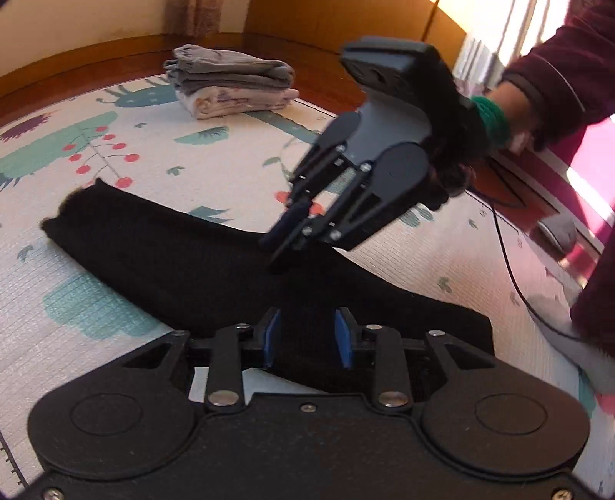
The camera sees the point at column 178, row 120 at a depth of 46 centimetres.
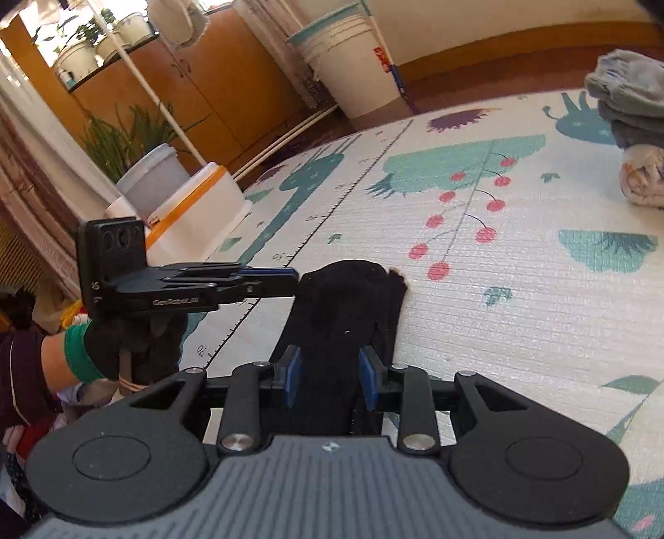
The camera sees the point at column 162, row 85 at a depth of 116 centimetres.
